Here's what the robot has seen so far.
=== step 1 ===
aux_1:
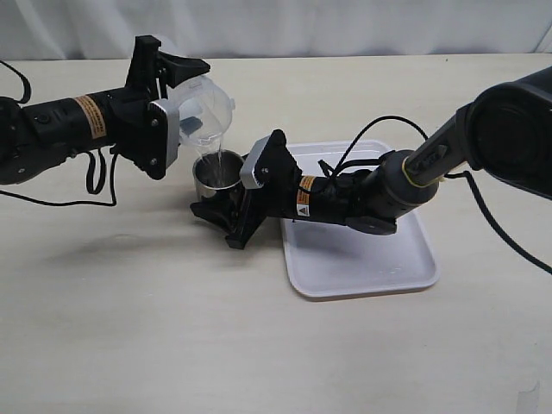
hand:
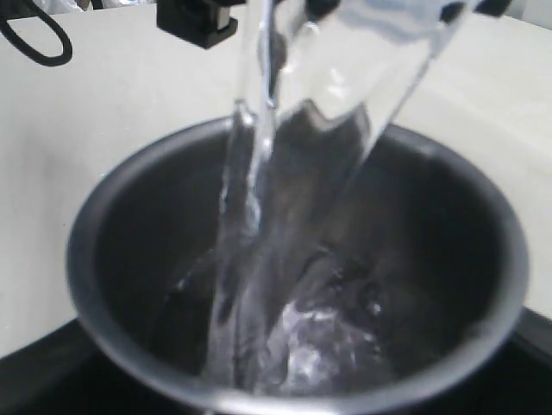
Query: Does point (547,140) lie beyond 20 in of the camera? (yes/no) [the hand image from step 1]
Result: no
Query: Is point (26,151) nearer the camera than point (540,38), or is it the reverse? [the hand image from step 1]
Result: point (26,151)
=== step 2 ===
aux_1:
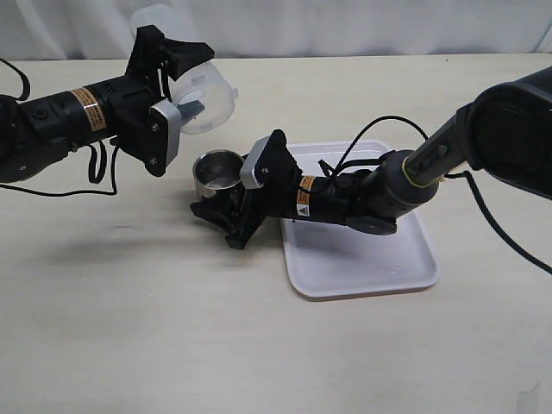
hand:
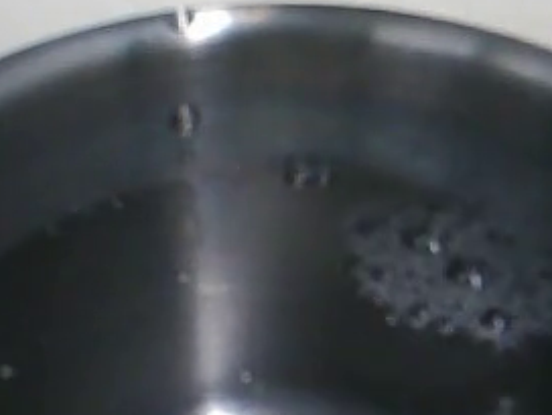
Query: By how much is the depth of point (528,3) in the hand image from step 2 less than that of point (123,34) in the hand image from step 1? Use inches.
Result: 5.2 in
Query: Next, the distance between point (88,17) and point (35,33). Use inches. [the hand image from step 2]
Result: 0.6 in
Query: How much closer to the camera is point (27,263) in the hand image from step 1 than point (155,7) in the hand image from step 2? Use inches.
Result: 4.2 in
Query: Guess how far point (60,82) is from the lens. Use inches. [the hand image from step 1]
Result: 12.7 in
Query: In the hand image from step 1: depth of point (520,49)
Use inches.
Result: 14.6 in
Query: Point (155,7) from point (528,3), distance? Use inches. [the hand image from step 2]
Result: 4.1 in
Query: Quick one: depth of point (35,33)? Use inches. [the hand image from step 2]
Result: 10.5 in
